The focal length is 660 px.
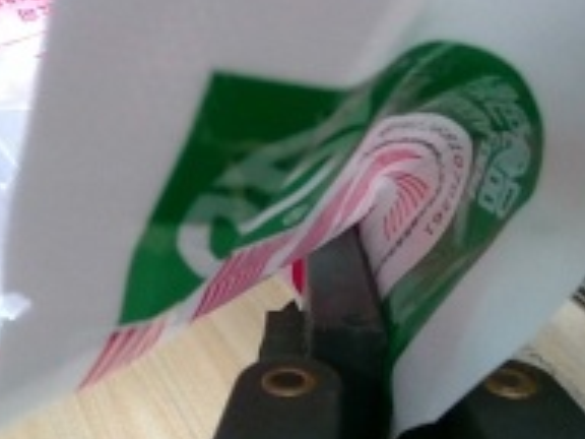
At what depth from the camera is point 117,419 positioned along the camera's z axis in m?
0.235

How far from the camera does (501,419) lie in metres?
0.068

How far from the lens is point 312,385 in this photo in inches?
2.82

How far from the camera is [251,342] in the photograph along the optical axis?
235 millimetres

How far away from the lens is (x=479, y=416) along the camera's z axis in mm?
68

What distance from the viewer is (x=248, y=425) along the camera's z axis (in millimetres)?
66
